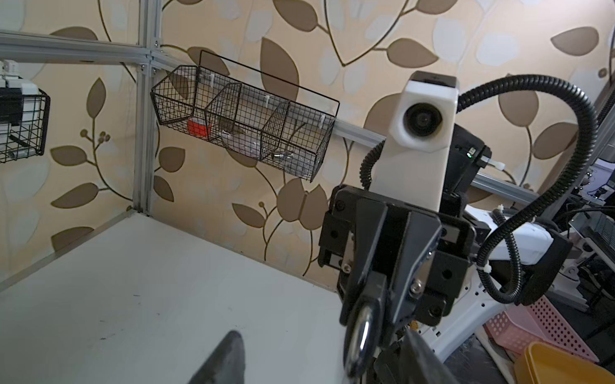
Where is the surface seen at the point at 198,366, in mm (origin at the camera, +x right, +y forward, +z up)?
(-199, 531, -300)

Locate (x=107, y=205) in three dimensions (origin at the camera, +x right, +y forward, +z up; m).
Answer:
(-0.534, 0.782, -0.033)

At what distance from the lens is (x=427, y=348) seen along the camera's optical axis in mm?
80

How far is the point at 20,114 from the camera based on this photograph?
1.182 ft

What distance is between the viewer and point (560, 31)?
20.37 inches

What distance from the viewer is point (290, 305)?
70.1 cm

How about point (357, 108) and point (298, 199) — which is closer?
point (357, 108)

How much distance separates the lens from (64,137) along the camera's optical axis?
61.1 centimetres

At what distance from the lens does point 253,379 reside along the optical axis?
536 mm

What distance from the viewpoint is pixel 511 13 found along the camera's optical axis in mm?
527

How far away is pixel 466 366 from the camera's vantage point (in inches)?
26.70

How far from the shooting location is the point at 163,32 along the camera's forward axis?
70.9 centimetres

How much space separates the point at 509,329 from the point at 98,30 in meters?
1.18

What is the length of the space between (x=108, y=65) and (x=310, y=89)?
1.489 feet

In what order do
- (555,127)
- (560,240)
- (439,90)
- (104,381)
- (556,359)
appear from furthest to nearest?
(556,359) > (555,127) > (104,381) > (560,240) > (439,90)

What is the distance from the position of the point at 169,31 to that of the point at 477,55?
72.1cm

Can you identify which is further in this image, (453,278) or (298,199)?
(298,199)

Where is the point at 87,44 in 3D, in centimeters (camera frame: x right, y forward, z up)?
(-42.9, 56.8, 27.1)

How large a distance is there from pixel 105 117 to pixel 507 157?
95.0 cm

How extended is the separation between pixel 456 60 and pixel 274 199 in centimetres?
55.5

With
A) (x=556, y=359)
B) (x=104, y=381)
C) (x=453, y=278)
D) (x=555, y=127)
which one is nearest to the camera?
(x=453, y=278)

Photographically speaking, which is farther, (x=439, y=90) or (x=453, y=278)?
(x=453, y=278)

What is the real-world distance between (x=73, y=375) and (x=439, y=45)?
87.7 centimetres
